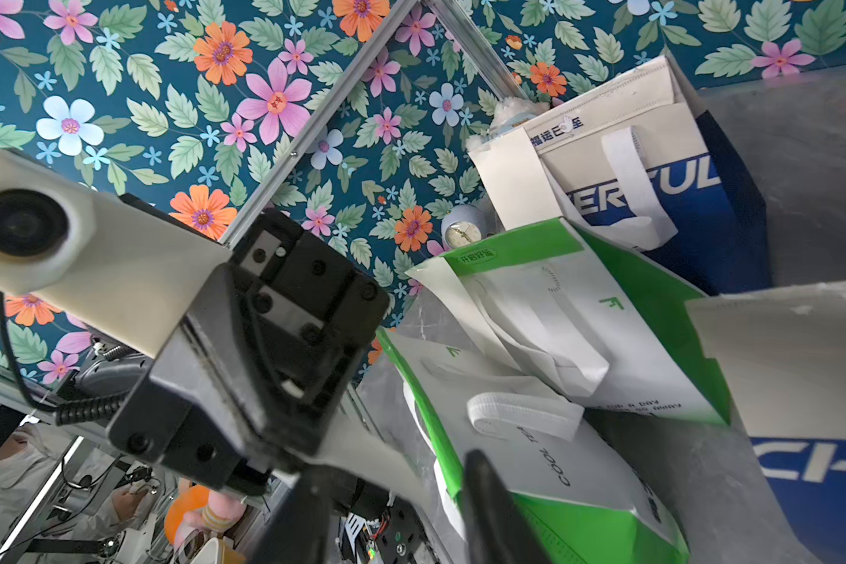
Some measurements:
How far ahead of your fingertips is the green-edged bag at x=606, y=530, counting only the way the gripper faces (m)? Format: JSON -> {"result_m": 0.109}
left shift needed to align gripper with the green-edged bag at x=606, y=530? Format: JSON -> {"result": false}
